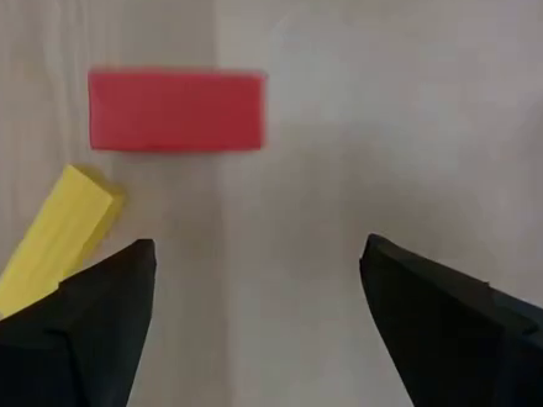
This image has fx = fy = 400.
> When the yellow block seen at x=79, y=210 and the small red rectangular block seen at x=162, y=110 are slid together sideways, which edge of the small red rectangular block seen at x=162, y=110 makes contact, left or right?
left
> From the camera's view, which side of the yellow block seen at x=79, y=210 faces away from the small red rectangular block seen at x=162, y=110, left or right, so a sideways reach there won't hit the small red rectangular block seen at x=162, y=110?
left
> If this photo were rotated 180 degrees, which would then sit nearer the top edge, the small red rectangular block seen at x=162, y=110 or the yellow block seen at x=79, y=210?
the yellow block
